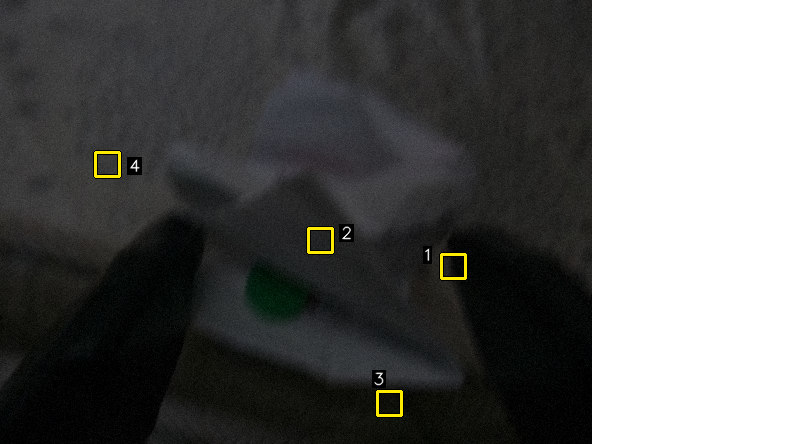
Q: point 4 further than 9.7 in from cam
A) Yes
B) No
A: B) No
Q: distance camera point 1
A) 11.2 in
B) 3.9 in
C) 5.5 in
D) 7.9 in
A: B) 3.9 in
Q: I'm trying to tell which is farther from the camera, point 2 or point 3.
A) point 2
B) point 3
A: B) point 3
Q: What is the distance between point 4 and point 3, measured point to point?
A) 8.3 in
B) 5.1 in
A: B) 5.1 in
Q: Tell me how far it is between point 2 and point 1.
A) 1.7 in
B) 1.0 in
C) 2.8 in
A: A) 1.7 in
